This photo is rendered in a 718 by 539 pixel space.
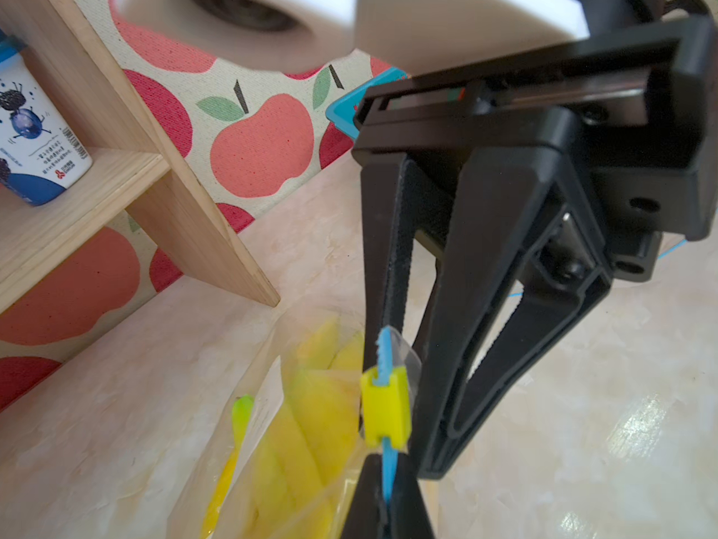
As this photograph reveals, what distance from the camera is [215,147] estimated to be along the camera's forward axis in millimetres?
587

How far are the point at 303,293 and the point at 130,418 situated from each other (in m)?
0.230

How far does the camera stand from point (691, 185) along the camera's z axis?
7.9cm

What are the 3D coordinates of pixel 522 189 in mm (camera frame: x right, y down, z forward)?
(37, -17, 81)

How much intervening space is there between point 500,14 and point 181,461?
440mm

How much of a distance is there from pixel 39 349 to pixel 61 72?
15.71 inches

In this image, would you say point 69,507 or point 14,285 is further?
point 69,507

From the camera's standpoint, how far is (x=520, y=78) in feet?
0.285

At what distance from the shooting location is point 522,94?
0.088 metres

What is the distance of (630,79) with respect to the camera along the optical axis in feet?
0.237

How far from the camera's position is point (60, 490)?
41.8 centimetres

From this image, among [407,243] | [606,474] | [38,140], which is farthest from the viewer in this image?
[38,140]

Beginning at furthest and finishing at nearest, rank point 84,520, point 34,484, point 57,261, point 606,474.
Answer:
point 34,484
point 84,520
point 57,261
point 606,474

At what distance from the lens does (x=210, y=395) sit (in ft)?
1.418

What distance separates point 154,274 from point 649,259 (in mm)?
643

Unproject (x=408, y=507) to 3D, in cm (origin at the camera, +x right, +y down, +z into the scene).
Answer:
(1.0, 4.4, 7.5)

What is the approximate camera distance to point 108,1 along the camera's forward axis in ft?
1.492

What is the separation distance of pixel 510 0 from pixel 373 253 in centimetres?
6.7

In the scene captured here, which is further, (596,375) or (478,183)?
(596,375)

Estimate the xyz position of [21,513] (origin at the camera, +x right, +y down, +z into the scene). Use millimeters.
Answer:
(-341, 232, 417)

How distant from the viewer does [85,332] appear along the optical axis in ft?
1.919

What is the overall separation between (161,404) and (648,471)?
470mm
